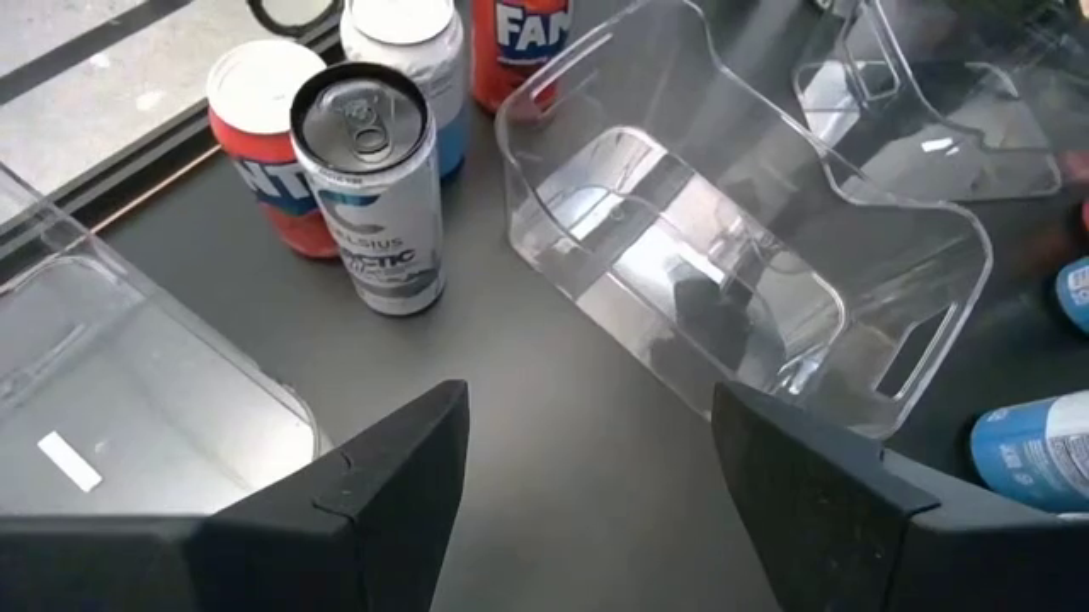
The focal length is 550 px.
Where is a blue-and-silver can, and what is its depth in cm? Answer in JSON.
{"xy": [361, 116], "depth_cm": 21.9}
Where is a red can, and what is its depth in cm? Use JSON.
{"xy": [262, 70], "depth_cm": 25.8}
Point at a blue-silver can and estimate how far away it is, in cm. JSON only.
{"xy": [1030, 436], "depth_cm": 33.5}
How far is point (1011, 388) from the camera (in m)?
0.40
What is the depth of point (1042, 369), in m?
0.41
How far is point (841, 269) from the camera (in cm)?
40.0
